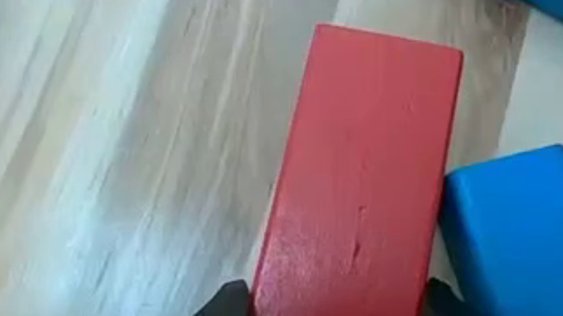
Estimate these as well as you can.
The camera sees point (396,266) at a depth of 0.095m.
Comparing point (254,86) with point (354,173), the object at greater depth is point (254,86).
Straight-line distance, point (175,105) to point (259,240): 0.034m.
Point (345,254) and point (254,86) are 0.046m apart.
Comparing how far point (345,254) and point (175,105) are from the camera, the nearer is point (345,254).
Measured in 3D, the distance from point (396,266) to point (354,173) is 0.018m.
